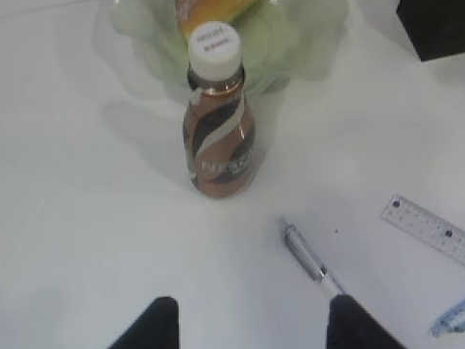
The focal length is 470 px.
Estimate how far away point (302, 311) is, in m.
0.38
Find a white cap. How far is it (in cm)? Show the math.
Pixel: (215, 52)
Endpoints: (188, 51), (240, 51)
Apparent span = 240 - 188 = 52 px
True span ≈ 3.1 cm
Depth = focal length · true span / apparent span = 470 · 3.1 / 52 = 28.0 cm
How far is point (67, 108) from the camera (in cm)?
45.6
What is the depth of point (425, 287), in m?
0.39
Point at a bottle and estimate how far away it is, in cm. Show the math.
Pixel: (219, 124)
Endpoints: (187, 110), (250, 110)
Apparent span = 250 - 187 = 63 px
True span ≈ 4.4 cm
Depth = focal length · true span / apparent span = 470 · 4.4 / 63 = 32.8 cm
